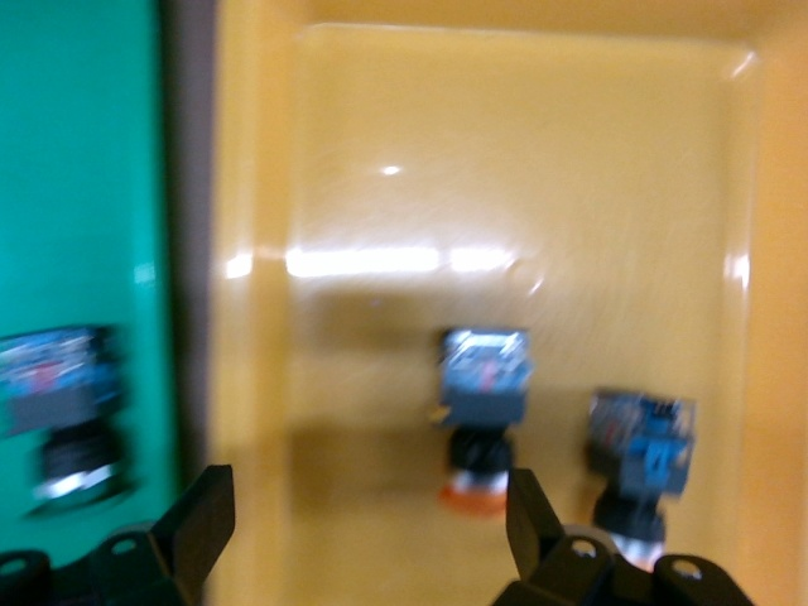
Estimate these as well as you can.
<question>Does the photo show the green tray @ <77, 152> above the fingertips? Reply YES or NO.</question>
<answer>YES</answer>
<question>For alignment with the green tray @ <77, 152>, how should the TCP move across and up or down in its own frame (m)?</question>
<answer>Left by 0.137 m, up by 0.121 m</answer>
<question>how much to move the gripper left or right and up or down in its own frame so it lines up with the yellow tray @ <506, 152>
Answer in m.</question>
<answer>Right by 0.057 m, up by 0.122 m</answer>
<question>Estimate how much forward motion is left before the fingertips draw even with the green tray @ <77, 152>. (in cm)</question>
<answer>7.0 cm</answer>
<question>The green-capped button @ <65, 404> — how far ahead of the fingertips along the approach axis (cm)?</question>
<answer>3.2 cm</answer>
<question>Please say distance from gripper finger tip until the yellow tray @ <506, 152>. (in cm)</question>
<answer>15.4 cm</answer>
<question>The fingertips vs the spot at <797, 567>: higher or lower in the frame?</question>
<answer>Higher</answer>
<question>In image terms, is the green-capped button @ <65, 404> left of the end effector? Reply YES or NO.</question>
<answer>YES</answer>
